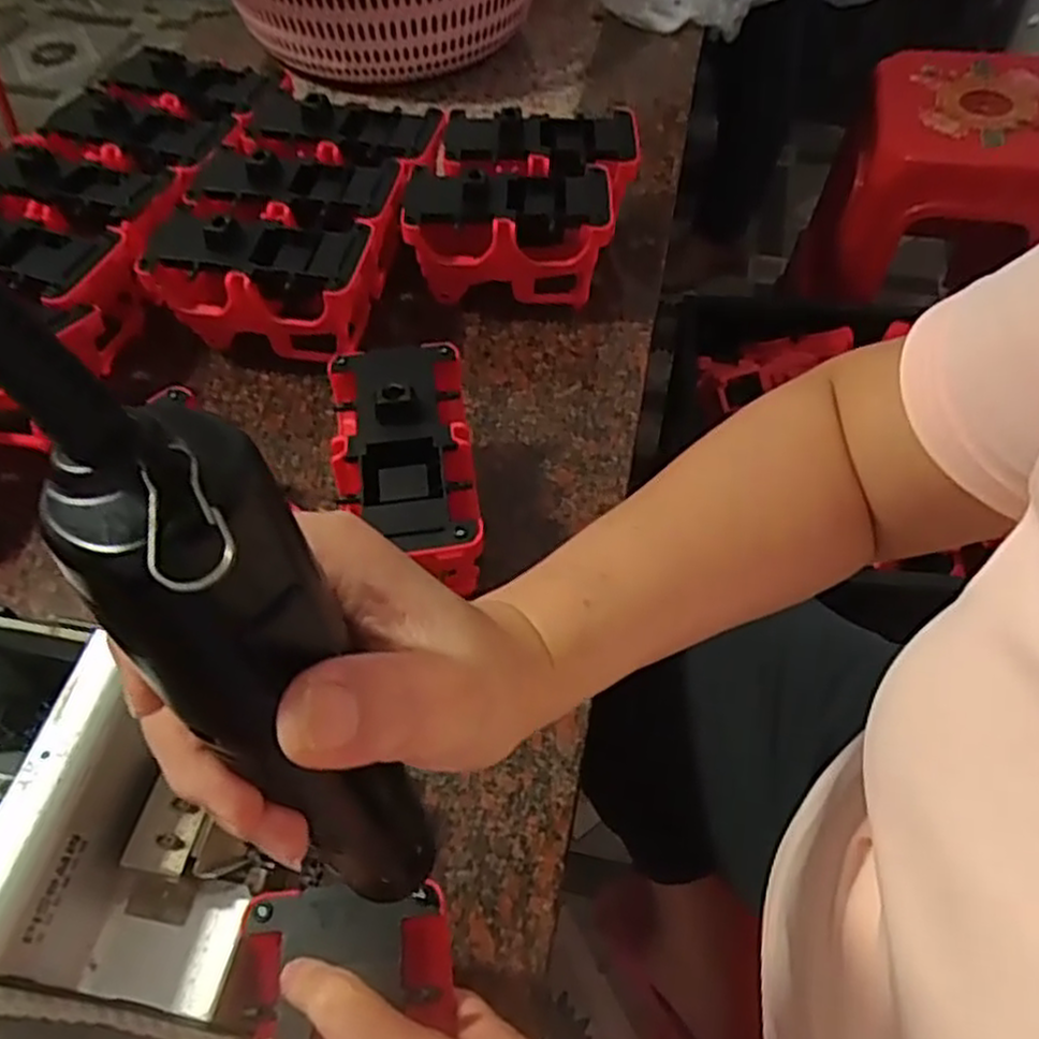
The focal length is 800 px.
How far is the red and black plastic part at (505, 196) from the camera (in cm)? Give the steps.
Edges: (402, 206), (620, 206)
True size ~ 17.2 cm
Apparent size = 620 - 402 = 218 px
Distance = focal length * true size / apparent size = 800 * 17.2 / 218 = 63.1 cm
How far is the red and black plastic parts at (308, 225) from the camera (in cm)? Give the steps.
Edges: (322, 95), (222, 349)
True size ~ 21.3 cm
Apparent size = sqrt((322 - 222)**2 + (349 - 95)**2) = 273 px
Distance = focal length * true size / apparent size = 800 * 21.3 / 273 = 62.4 cm
